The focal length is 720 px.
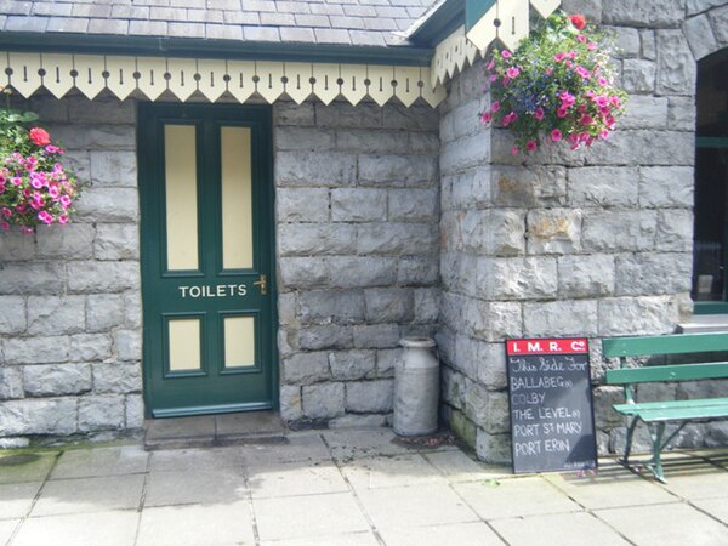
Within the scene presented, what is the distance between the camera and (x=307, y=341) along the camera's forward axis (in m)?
5.61

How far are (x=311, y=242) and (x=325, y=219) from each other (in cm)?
21

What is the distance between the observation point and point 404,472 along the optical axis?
4.78m

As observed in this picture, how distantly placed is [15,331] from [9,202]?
99 cm

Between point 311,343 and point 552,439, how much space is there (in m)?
1.94

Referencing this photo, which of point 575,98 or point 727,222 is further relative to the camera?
point 727,222

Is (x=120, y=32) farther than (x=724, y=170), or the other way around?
(x=724, y=170)

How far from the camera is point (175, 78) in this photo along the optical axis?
16.4 feet

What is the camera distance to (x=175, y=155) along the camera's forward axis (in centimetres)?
563

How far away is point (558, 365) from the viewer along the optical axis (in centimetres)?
486

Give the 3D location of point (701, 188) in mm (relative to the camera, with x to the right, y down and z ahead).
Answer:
(2641, -659, 5617)

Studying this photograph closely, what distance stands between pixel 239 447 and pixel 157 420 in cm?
84

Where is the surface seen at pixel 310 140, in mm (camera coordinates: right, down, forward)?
(-417, -1026, 5551)

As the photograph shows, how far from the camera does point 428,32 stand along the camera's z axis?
5.19 metres

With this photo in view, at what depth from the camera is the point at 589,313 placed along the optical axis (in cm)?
495

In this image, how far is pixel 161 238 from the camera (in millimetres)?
5625

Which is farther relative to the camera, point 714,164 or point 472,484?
point 714,164

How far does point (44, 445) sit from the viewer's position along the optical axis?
17.2 feet

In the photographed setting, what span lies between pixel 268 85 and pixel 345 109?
2.40 ft

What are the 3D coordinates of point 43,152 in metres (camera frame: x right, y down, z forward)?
(-2.20, -0.83, 4.93)

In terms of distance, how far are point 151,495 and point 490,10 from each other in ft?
11.6
